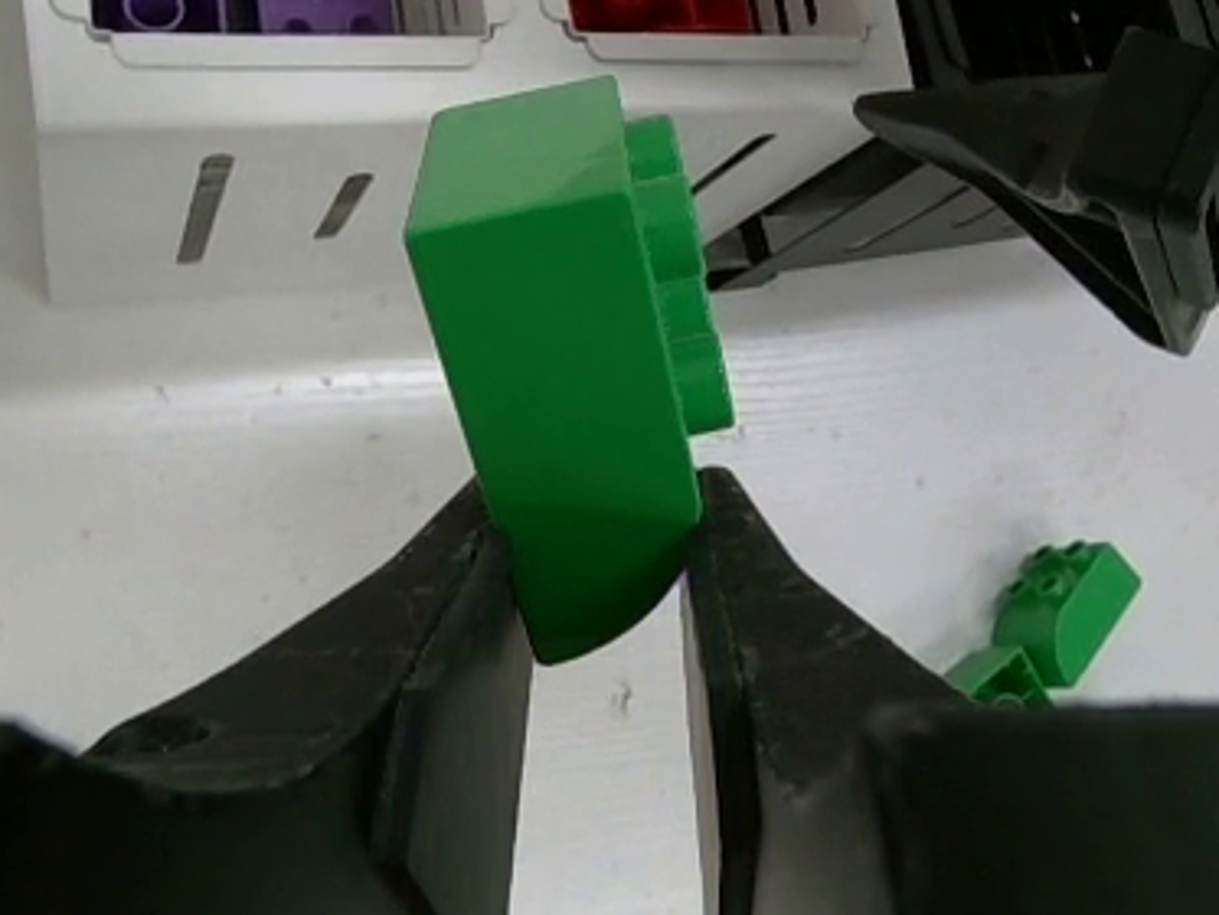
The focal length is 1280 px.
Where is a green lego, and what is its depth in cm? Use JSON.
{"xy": [553, 243], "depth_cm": 10.6}
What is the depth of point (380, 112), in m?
0.24
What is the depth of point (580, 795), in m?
0.36
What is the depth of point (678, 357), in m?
0.12
